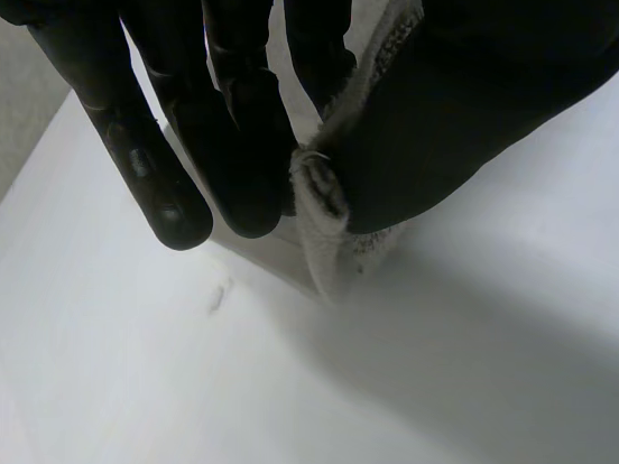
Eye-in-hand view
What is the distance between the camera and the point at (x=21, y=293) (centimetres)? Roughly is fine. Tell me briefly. The point at (x=21, y=293) sits 48 cm from the camera.
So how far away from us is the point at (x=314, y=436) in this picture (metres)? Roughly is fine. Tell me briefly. In camera coordinates, the point at (x=314, y=436) has a depth of 0.21 m.
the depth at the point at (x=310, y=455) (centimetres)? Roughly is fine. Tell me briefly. Measured from the camera, the point at (x=310, y=455) is 21 cm away.
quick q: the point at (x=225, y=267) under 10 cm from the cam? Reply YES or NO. NO
